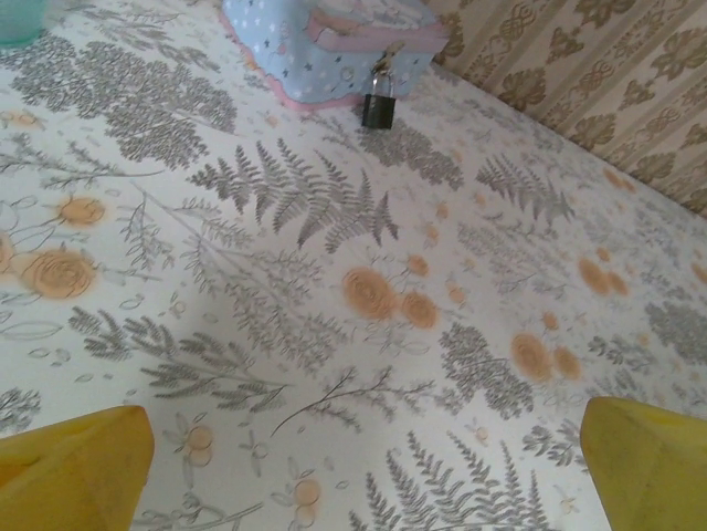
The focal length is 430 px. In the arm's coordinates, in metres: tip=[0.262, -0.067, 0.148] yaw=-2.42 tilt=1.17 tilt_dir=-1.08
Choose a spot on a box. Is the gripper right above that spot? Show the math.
Box: pixel (331, 43)
Where the gripper would land: (218, 511)
Offset right in the image ≈ 0.007 m
Offset up in the image ≈ 0.291 m
Image right, in the arm's axes = (cos(yaw), sin(yaw)) = (cos(-2.42), sin(-2.42)) = (-0.751, -0.661)
Image up, in the arm's axes = (-sin(yaw), cos(yaw)) = (0.661, -0.751)
Move = offset right × image right + offset up × image up = 0.007 × (-0.751, -0.661) + 0.291 × (0.661, -0.751) = (0.187, -0.223) m
Target = tip + move = (0.262, -0.067) + (0.187, -0.223) = (0.449, -0.290) m
Distance to move = √(0.187² + (-0.223)²) = 0.291 m
Lined up (within 0.02 m)? 0.291 ≥ 0.02, so no
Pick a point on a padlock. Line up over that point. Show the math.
Padlock: pixel (378, 108)
Where the gripper would land: (218, 511)
Offset right in the image ≈ 0.073 m
Offset up in the image ≈ 0.319 m
Image right, in the arm's axes = (cos(yaw), sin(yaw)) = (cos(-2.42), sin(-2.42)) = (-0.751, -0.661)
Image up, in the arm's axes = (-sin(yaw), cos(yaw)) = (0.661, -0.751)
Move = offset right × image right + offset up × image up = 0.073 × (-0.751, -0.661) + 0.319 × (0.661, -0.751) = (0.156, -0.288) m
Target = tip + move = (0.262, -0.067) + (0.156, -0.288) = (0.418, -0.355) m
Distance to move = √(0.156² + (-0.288)²) = 0.328 m
Already lined up (within 0.02 m)? 0.328 ≥ 0.02, so no
